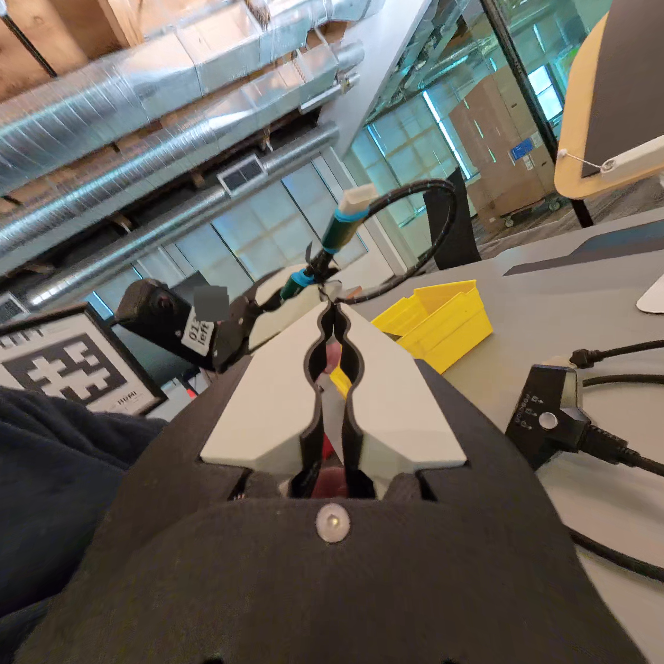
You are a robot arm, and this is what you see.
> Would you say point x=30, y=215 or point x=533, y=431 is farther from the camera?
Point x=30, y=215
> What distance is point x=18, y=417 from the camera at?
Approx. 28.2 cm
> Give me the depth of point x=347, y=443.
Approx. 10.5 cm
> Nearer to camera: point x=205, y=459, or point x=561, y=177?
Point x=205, y=459
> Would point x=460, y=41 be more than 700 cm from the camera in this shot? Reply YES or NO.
NO
